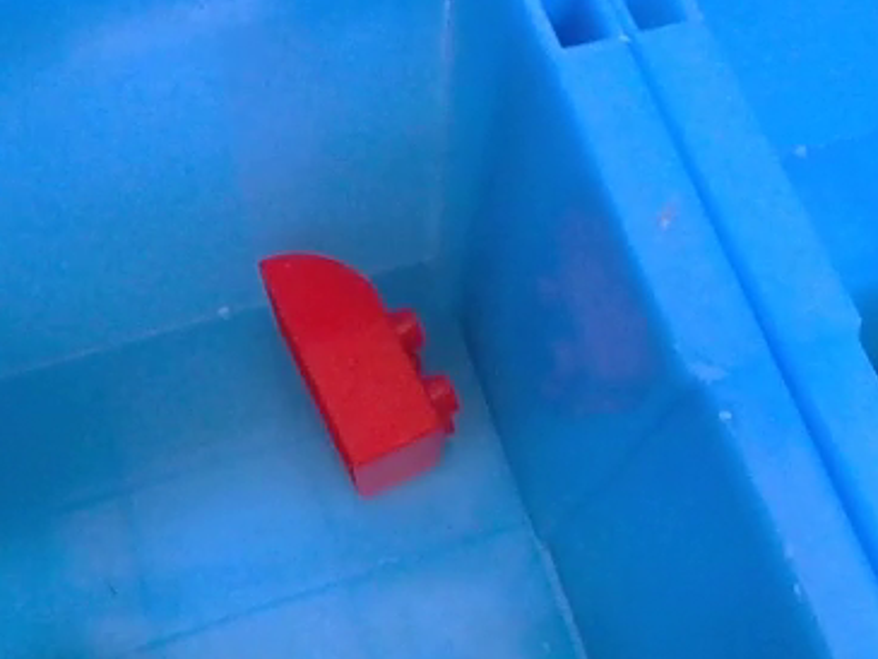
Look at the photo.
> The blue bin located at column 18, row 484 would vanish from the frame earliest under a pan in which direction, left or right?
right
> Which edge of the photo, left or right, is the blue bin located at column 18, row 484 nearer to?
left
